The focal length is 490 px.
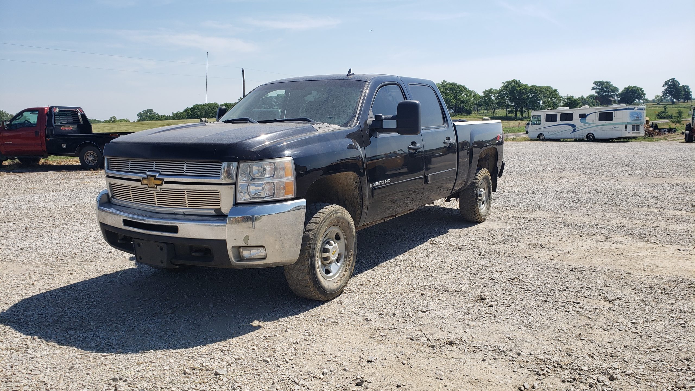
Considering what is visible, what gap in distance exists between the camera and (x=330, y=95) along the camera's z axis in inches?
197

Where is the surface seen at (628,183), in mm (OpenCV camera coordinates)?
(6603, -271, 11500)

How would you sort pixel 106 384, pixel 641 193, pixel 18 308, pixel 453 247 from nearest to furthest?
pixel 106 384, pixel 18 308, pixel 453 247, pixel 641 193

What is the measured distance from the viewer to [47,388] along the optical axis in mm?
2811

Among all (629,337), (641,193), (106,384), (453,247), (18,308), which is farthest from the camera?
(641,193)

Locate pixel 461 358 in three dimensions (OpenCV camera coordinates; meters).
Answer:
(0.75, 1.07, 3.20)

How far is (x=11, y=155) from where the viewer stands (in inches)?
658

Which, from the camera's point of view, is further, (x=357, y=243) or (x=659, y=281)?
(x=357, y=243)

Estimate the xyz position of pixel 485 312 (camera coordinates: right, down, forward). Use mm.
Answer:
(1117, 950, 3967)

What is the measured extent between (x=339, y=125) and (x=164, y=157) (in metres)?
1.62

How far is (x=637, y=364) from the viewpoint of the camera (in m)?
3.06

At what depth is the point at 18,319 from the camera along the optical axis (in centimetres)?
383

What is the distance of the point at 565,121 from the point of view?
123 ft

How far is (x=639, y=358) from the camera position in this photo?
3143mm

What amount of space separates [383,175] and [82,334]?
2.88 m

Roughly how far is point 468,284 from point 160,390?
2.92m

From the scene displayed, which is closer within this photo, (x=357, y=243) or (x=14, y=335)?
(x=14, y=335)

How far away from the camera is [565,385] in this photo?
2.84 m

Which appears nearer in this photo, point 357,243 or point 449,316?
point 449,316

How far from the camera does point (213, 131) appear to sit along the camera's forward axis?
13.3 feet

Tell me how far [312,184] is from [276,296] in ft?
3.55

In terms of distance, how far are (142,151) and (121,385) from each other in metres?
1.79

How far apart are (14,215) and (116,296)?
18.0 feet
